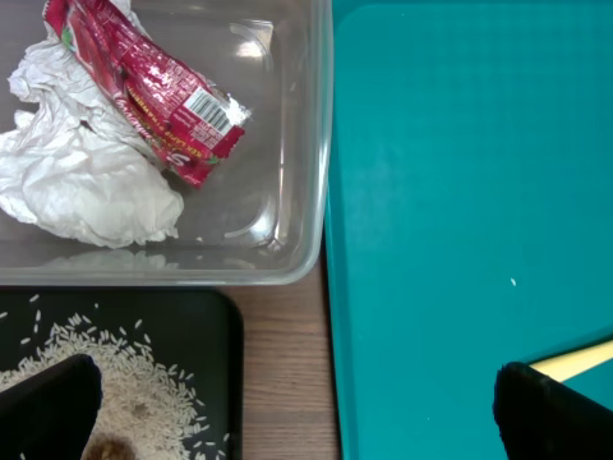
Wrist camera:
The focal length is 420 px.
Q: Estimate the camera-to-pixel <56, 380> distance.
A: 3.1 inches
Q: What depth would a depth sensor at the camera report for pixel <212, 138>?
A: 10.4 inches
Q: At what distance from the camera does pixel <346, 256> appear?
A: 12.0 inches
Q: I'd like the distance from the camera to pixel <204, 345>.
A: 11.4 inches
